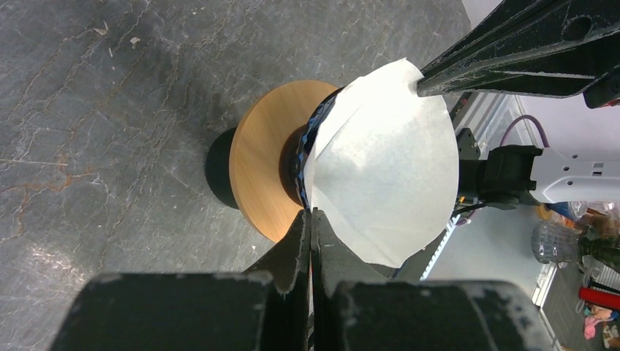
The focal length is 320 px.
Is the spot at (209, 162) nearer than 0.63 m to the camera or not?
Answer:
yes
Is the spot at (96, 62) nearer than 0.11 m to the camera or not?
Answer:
no
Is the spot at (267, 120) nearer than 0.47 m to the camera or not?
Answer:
yes
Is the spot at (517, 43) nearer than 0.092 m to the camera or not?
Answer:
no
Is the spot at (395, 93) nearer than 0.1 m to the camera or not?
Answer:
no
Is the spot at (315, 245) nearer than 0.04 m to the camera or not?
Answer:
no
